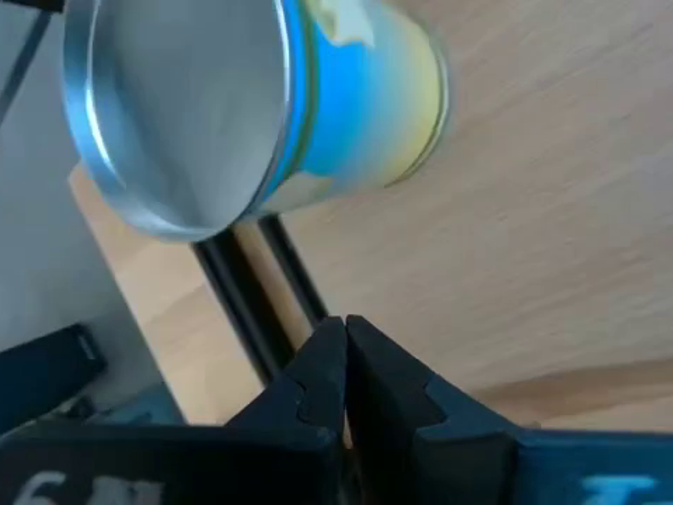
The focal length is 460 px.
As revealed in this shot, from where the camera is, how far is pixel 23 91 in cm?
187.7

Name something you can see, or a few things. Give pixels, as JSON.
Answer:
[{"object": "blue-and-yellow can", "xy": [253, 114]}]

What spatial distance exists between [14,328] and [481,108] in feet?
10.001

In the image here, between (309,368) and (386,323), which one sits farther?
(386,323)

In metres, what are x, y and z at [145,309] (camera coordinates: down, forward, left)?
(0.045, 0.347, 0.152)

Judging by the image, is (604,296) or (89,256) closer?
(604,296)

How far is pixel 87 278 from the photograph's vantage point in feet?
6.414

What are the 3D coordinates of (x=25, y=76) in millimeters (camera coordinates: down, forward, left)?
(-759, 1839, 1337)

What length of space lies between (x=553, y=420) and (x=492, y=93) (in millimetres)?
150

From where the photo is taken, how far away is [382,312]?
19.1 centimetres

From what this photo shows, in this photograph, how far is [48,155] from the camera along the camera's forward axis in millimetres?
1893

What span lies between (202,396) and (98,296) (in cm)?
187.4

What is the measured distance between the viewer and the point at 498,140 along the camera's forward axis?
15.5 centimetres

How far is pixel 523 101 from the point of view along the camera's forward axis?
0.149 meters

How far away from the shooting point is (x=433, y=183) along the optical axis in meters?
0.169

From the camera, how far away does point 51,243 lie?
2.050 m

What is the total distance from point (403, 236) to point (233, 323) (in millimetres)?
139
